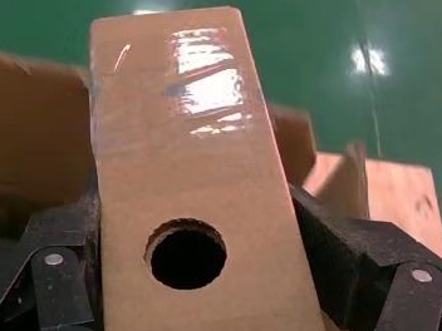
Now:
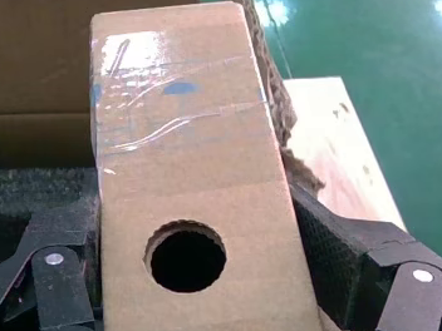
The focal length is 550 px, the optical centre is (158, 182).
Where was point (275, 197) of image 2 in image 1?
moved
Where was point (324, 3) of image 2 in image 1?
[431, 85]
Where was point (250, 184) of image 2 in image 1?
moved
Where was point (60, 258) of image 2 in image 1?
on the gripper
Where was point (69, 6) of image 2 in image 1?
hidden
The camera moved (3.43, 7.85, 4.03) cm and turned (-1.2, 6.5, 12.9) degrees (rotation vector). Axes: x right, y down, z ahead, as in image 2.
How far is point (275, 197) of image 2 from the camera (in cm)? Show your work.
Same point in image 1: it moved, so can't triangulate
Estimated depth: about 13.8 cm
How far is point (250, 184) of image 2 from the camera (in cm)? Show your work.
Same point in image 1: it moved, so can't triangulate
Estimated depth: about 14.0 cm
